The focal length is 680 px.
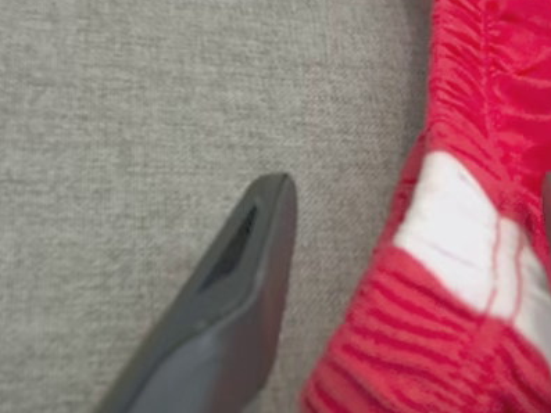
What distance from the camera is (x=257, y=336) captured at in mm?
85

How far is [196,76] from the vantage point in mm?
141

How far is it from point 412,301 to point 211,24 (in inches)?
3.39

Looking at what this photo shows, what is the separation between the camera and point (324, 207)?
5.19 inches

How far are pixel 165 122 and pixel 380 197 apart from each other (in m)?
0.043

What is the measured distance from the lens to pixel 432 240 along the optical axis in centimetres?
9.1

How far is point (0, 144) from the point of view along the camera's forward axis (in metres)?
0.126

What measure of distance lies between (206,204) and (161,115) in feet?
0.066

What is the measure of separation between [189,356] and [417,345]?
2.8 cm

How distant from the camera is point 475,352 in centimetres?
8.6

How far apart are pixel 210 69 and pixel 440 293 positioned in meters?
0.076

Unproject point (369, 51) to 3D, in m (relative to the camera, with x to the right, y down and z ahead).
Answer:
(0.021, -0.036, 0.155)

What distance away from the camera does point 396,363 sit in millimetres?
86

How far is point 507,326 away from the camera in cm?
8.6

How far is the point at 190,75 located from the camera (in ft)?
0.463

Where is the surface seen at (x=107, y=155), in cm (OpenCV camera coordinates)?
(-2.9, -0.9, 12.9)

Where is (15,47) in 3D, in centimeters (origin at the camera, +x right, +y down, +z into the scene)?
(-4.7, -3.0, 13.7)
